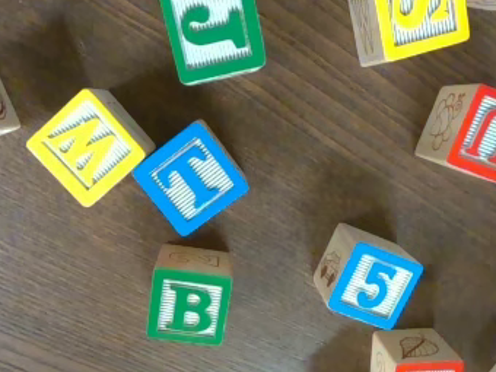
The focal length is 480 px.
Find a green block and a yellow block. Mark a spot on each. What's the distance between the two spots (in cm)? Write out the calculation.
Green block: pixel (209, 10), depth ≈ 15.3 cm
Yellow block: pixel (86, 149), depth ≈ 16.3 cm
Gap in the image plane ≈ 6.1 cm
Depth gap = 16.3 - 15.3 = 1.0 cm
Total distance = sqrt(gap in the image plane^2 + depth gap^2) = sqrt(6.1^2 + 1.0^2) = 6.2 cm
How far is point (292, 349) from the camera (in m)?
0.227
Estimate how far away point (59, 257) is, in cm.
20.5
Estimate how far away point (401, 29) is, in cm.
15.8
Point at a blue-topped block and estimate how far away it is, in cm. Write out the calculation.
Pixel: (190, 178)
Opposite edges: (166, 145), (218, 213)
Size in the image = sqrt((218 - 166)^2 + (213 - 145)^2) = 86 px
Physical size ≈ 3.0 cm
Depth = focal length * physical size / size in the image = 480 * 3.0 / 86 = 16.7 cm
